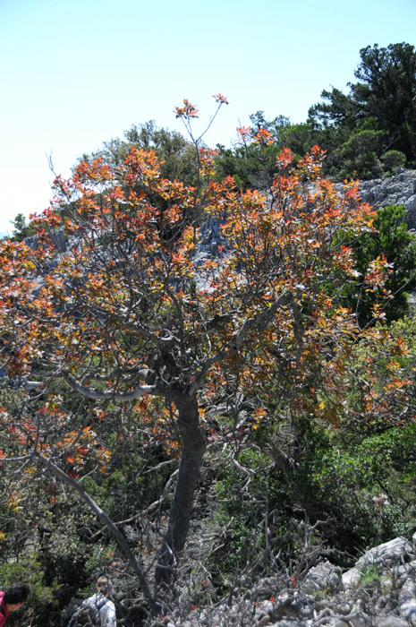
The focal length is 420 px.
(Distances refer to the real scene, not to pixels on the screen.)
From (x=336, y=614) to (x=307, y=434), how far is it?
5207 millimetres

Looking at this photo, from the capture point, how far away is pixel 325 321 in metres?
5.37

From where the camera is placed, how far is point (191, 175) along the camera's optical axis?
582 centimetres

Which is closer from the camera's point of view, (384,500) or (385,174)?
(384,500)

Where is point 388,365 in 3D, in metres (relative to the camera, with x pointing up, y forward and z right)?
(-0.67, 5.45, 2.32)

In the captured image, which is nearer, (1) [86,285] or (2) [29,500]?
(1) [86,285]

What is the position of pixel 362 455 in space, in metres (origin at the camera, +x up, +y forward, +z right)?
(-2.32, 6.93, 2.53)

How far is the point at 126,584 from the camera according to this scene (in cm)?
685

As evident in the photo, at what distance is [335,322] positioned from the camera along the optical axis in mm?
5441

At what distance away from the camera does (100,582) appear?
741 cm

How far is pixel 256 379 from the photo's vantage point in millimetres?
5535

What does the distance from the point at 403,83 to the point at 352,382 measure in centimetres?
3138

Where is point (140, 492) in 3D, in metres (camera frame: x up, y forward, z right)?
(-4.14, 9.84, -1.56)

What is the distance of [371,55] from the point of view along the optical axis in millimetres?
32625

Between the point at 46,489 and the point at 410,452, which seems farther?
the point at 46,489

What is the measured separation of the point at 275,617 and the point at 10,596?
2.66m

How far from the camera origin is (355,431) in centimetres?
804

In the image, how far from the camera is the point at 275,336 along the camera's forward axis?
6043mm

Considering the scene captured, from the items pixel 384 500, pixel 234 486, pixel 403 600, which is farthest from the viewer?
pixel 234 486

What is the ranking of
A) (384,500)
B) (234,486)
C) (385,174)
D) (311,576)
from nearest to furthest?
(311,576), (384,500), (234,486), (385,174)

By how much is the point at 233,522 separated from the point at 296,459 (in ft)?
5.27

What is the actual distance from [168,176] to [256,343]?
17.6m

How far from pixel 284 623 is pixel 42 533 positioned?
956 centimetres
